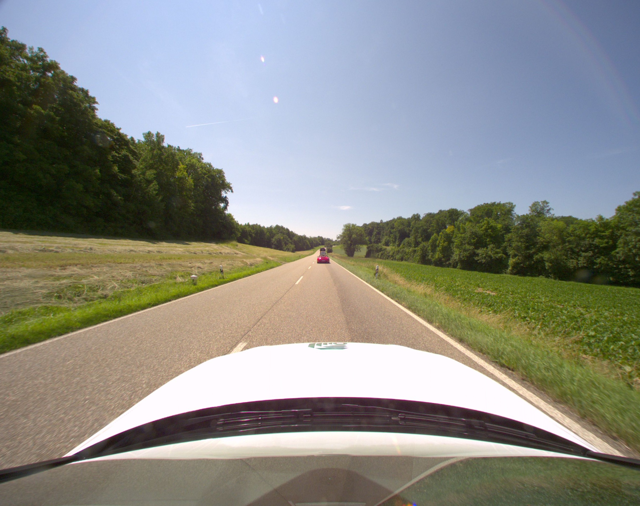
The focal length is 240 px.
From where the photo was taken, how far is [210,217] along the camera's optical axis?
6470cm

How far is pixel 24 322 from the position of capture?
5.05 meters

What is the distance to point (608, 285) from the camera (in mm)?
44623

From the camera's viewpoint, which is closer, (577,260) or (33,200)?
(33,200)

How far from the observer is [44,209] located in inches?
876

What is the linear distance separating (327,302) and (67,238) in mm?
24512

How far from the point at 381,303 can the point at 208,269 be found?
1455 centimetres

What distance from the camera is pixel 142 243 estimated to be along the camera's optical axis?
2802cm

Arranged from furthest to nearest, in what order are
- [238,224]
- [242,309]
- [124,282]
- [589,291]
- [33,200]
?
[238,224]
[589,291]
[33,200]
[124,282]
[242,309]

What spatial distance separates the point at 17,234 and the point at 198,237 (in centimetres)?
4649

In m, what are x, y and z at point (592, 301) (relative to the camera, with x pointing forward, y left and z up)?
(23.55, -26.40, -4.81)

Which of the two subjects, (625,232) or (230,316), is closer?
(230,316)

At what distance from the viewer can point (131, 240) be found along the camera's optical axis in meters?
29.5

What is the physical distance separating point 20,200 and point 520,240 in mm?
92543

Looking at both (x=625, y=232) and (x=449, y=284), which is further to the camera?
(x=625, y=232)

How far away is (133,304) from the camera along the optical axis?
6939 mm

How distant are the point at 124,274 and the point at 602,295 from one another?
148 feet

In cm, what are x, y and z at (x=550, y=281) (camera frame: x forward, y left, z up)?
(4547, -4281, -558)

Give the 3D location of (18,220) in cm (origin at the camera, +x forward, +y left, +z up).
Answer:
(1948, 2487, 252)

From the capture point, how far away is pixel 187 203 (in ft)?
174

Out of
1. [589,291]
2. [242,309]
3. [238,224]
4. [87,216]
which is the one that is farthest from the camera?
[238,224]

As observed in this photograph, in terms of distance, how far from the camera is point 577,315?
13.7m

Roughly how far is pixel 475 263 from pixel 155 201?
3239 inches
